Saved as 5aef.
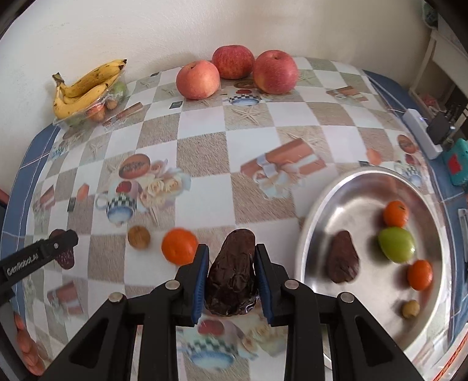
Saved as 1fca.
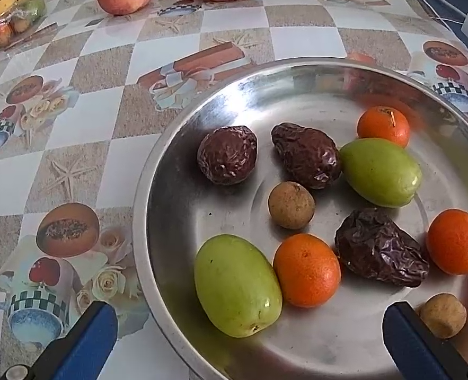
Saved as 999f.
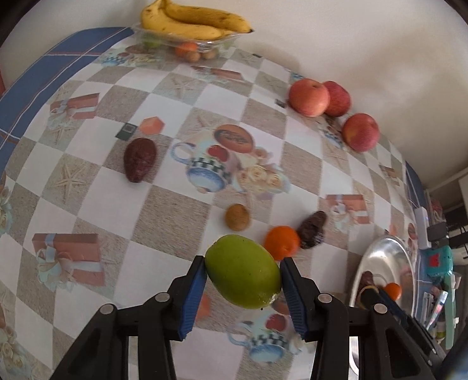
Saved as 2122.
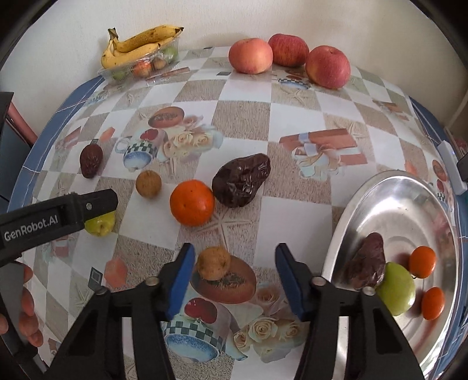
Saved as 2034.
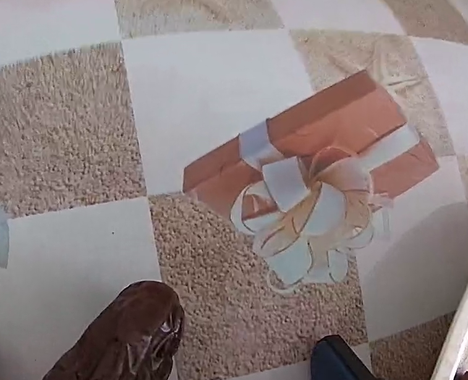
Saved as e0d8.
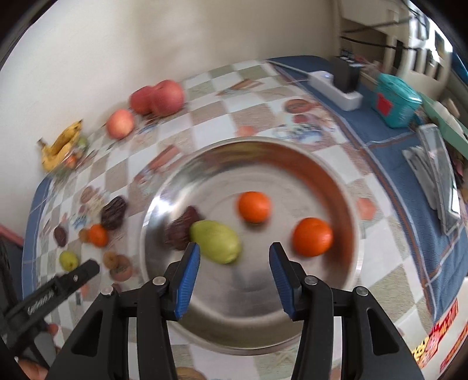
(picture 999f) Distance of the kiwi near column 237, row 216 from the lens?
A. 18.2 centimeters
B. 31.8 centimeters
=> A
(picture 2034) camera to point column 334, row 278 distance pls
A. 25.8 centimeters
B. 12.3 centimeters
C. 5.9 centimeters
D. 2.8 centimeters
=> B
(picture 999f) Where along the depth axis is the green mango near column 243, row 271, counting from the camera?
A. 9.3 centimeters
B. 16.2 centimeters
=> A
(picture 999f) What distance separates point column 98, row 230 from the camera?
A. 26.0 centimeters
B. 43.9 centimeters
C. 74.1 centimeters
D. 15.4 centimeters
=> D
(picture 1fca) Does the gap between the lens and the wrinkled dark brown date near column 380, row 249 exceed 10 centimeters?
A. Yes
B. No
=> A
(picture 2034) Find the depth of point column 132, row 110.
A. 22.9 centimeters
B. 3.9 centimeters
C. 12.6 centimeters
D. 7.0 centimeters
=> C
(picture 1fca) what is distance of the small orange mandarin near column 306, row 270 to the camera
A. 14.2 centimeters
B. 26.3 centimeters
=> A
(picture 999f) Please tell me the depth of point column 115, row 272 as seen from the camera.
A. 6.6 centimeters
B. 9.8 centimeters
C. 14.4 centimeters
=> C
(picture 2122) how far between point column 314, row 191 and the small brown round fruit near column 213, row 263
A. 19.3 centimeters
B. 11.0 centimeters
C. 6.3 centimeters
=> B
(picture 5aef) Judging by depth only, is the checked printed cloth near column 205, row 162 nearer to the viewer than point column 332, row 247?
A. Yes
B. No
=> B
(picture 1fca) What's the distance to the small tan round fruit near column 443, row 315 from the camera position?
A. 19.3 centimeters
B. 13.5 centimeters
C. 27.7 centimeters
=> B
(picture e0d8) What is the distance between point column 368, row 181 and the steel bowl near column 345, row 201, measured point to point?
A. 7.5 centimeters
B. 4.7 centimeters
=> A
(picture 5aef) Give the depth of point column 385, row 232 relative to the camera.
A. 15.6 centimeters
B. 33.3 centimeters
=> A
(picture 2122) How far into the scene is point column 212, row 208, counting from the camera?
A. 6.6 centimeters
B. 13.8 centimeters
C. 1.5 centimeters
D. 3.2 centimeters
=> B
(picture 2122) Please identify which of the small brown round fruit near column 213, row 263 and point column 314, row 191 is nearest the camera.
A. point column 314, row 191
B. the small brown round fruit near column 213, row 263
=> B
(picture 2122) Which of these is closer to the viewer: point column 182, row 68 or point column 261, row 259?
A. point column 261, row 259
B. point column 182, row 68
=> A
